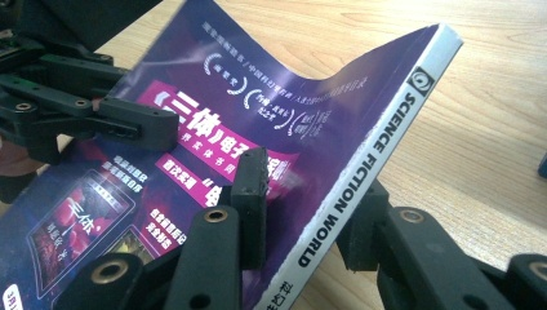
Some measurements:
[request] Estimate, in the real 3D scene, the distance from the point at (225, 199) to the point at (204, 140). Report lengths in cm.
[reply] 9
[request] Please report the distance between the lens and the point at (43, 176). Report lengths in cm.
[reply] 18
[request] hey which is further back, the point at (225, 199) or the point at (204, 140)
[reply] point at (204, 140)
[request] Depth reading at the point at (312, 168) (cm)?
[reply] 8
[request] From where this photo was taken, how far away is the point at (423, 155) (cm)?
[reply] 15
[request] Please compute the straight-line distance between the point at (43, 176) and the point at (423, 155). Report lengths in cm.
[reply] 23
